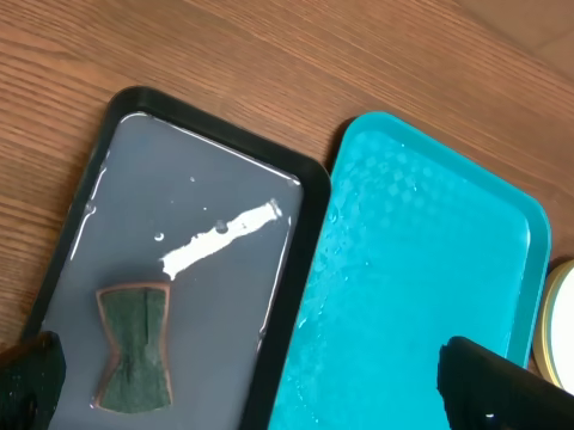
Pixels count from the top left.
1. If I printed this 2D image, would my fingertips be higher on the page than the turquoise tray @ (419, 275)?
No.
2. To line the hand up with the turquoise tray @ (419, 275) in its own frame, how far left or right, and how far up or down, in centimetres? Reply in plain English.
To center the turquoise tray @ (419, 275) on the tool axis, the gripper moves 17.0 cm right and 15.8 cm down.
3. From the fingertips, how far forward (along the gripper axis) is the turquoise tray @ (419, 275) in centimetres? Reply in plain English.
The fingertips would draw even with the turquoise tray @ (419, 275) after a forward move of 26.0 cm.
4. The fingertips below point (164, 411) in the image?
No.
